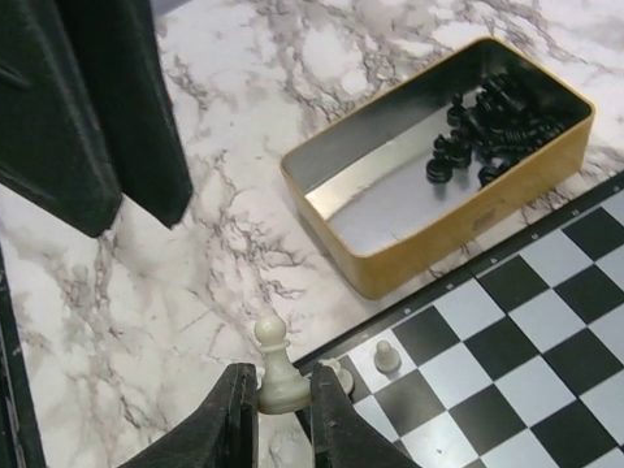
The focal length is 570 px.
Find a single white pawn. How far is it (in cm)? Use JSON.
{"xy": [271, 351], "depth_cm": 14.2}
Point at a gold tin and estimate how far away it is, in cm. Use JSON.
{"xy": [480, 204], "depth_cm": 36.0}
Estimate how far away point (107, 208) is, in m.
0.133
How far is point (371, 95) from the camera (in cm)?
48.7
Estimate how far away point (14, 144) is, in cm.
13.5
